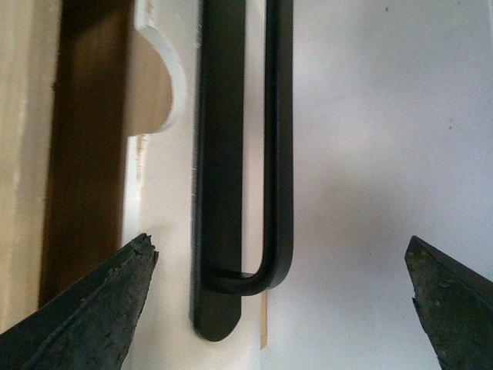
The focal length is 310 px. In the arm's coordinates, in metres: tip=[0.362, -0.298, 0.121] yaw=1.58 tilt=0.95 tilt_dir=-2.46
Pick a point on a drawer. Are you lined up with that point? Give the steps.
Drawer: pixel (279, 154)
Spot straight below the gripper: (277, 245)
Gap right in the picture ≈ 0.003 m
Gap up in the picture ≈ 0.029 m
Picture right, in the arm's axes = (cos(yaw), sin(yaw)) = (cos(1.58), sin(1.58)) = (-0.009, 1.000)
Picture up, in the arm's axes = (-sin(yaw), cos(yaw)) = (-1.000, -0.009)
Move = gap right × picture right + gap up × picture up = 0.003 × (-0.009, 1.000) + 0.029 × (-1.000, -0.009) = (-0.029, 0.003) m
Target = tip + move = (0.362, -0.298) + (-0.029, 0.003) = (0.333, -0.295) m
Length of the move = √((-0.029)² + 0.003²) = 0.029 m
Lined up (within 0.02 m)? 0.029 ≥ 0.02, so no
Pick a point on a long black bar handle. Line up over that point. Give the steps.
Long black bar handle: pixel (278, 139)
Spot straight below the gripper: (277, 245)
Gap right in the picture ≈ 0.003 m
Gap up in the picture ≈ 0.034 m
Picture right, in the arm's axes = (cos(yaw), sin(yaw)) = (cos(1.58), sin(1.58)) = (-0.009, 1.000)
Picture up, in the arm's axes = (-sin(yaw), cos(yaw)) = (-1.000, -0.009)
Move = gap right × picture right + gap up × picture up = 0.003 × (-0.009, 1.000) + 0.034 × (-1.000, -0.009) = (-0.034, 0.003) m
Target = tip + move = (0.362, -0.298) + (-0.034, 0.003) = (0.328, -0.295) m
Length of the move = √((-0.034)² + 0.003²) = 0.034 m
Lined up to begin with (within 0.02 m)? 0.034 ≥ 0.02, so no
